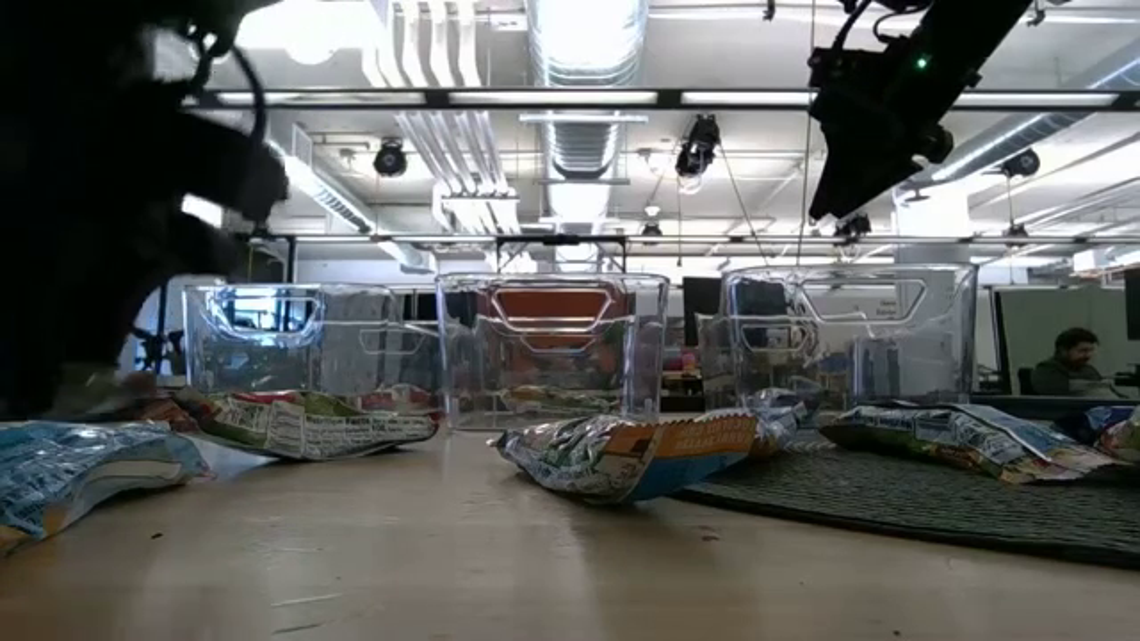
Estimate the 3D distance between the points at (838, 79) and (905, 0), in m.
0.068
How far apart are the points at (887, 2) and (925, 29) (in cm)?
3.4
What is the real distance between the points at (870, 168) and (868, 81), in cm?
7.0
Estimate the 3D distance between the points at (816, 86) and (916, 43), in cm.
7.6
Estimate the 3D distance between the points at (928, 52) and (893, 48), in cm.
3.3
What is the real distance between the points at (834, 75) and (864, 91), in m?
0.027
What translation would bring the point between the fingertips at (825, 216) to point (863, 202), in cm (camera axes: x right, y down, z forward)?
3.3, -1.2, -0.2
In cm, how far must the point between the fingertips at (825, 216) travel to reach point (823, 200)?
3.6
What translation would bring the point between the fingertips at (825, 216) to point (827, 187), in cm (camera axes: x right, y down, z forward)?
-1.5, -1.7, -3.8
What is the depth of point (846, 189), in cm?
46.8
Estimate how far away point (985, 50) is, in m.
0.415
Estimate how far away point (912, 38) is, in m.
0.434
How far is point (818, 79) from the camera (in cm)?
48.4
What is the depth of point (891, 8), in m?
0.437
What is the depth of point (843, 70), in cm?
45.8
